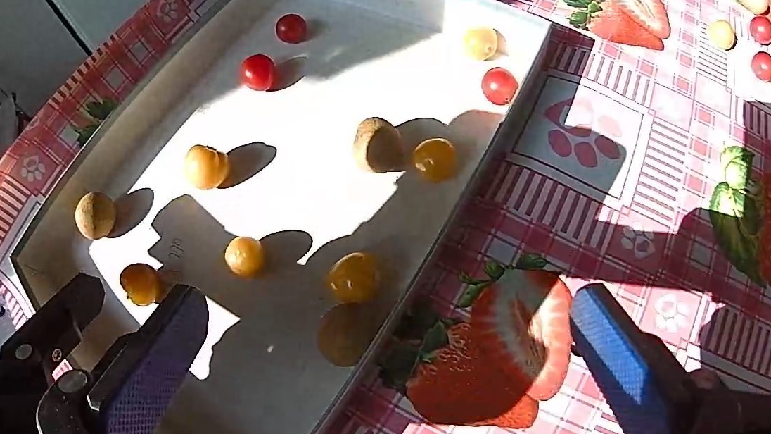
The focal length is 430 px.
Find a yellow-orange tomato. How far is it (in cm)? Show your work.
Location: (435, 158)
Edge pixels: (412, 160), (456, 160)
Size in the image = 456 - 412 = 44 px
Real size ~ 2.1 cm
Distance from the camera = focal length * real size / size in the image = 430 * 2.1 / 44 = 20.5 cm
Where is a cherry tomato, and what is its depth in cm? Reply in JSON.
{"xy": [259, 72], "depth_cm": 25.2}
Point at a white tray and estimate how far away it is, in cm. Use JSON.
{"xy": [380, 51], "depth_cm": 27.0}
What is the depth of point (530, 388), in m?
0.163
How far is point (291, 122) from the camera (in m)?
0.248
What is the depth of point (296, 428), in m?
0.164
